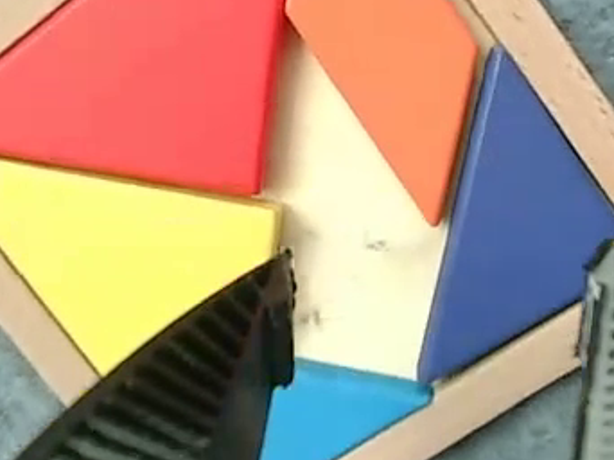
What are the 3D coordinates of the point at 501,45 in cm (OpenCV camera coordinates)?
(3.4, -3.2, 13.9)

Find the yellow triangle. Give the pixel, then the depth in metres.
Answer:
(105, 252), 0.158 metres

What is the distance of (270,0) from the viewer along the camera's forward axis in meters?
0.141

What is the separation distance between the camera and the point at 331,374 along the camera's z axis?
0.529ft

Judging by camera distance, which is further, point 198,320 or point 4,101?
point 4,101

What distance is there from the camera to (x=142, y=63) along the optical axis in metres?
0.147

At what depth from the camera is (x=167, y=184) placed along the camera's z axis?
0.153 m

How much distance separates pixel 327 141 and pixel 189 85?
28 mm

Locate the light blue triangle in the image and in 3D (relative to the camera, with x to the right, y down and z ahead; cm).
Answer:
(338, 412), at (0.6, 3.5, 16.1)

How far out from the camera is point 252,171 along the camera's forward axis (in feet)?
0.489

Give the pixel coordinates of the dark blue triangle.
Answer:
[528,207]

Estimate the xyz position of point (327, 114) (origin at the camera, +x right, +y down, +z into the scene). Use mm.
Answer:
(4, -22, 152)

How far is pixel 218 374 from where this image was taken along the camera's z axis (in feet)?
0.343

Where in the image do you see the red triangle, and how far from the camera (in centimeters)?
(139, 53), 14.6 centimeters

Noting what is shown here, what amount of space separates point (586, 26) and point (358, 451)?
92 mm

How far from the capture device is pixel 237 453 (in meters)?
0.105

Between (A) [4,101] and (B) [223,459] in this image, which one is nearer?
(B) [223,459]

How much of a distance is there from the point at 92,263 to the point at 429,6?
3.14 inches

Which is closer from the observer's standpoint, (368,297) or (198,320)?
(198,320)

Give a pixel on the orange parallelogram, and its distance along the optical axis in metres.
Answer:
(383, 26), 0.140 metres

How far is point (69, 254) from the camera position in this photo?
159 mm

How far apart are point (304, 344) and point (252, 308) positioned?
0.162 feet
